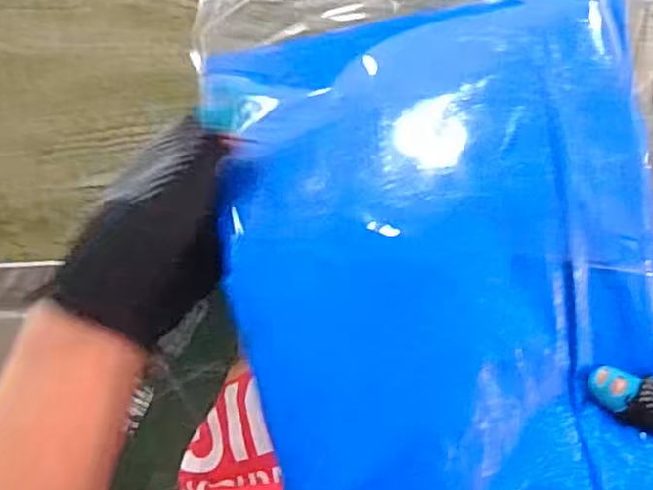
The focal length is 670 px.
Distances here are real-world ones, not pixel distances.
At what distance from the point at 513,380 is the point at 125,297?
184 mm

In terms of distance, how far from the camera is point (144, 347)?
1.145 ft

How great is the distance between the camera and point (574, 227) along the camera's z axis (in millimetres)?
324

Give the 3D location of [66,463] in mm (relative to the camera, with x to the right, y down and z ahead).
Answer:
(-113, 102, 338)

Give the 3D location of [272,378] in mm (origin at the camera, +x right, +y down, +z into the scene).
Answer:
(-22, 63, 322)

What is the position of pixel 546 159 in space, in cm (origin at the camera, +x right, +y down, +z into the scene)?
(11.1, -4.3, 32.9)

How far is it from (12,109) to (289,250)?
225 millimetres

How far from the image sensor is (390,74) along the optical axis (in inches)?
14.22

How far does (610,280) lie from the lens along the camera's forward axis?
0.32m

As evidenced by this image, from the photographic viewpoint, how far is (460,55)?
14.10 inches

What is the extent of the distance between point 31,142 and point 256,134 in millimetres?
182

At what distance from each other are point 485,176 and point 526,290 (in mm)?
60

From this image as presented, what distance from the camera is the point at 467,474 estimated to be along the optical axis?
1.012ft

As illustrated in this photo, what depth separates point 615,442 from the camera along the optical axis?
0.32 m

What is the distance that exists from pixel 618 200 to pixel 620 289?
0.05m

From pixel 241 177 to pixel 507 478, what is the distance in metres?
0.19

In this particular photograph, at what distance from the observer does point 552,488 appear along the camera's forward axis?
31.0 centimetres

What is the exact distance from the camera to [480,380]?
0.32 meters
